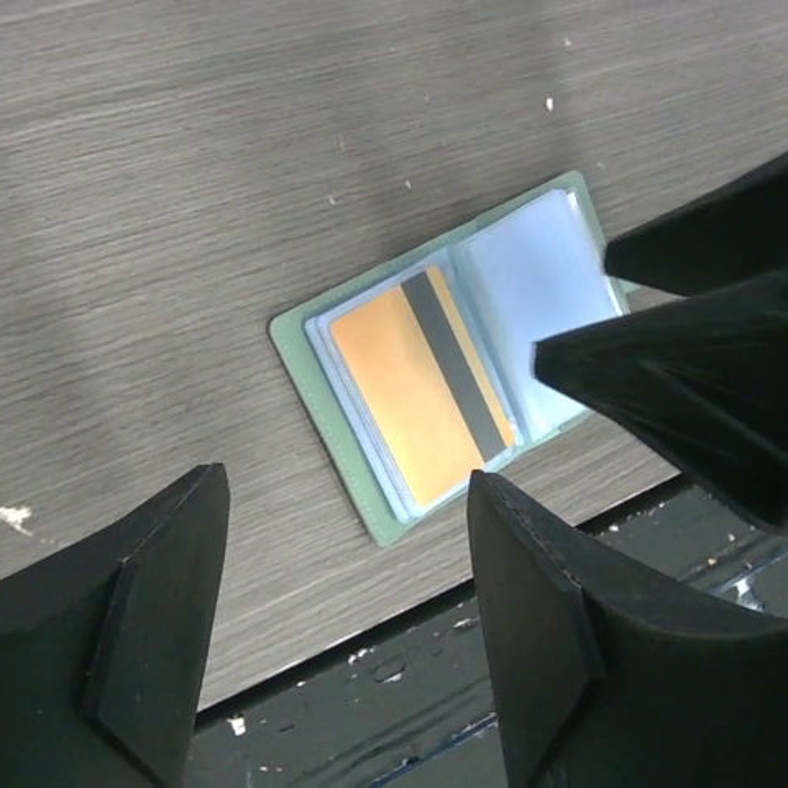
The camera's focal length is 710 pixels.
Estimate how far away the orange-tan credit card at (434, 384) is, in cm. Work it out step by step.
Real size: about 5.4 cm
Opposite edges: (371, 416), (481, 361)
Size in pixels = sqrt((481 - 371)^2 + (416 - 361)^2) = 123 px
Distance from the camera = focal length * real size / size in pixels = 710 * 5.4 / 123 = 31.2 cm
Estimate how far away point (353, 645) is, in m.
0.301
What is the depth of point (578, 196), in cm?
31.8
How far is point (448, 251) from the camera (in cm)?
29.4
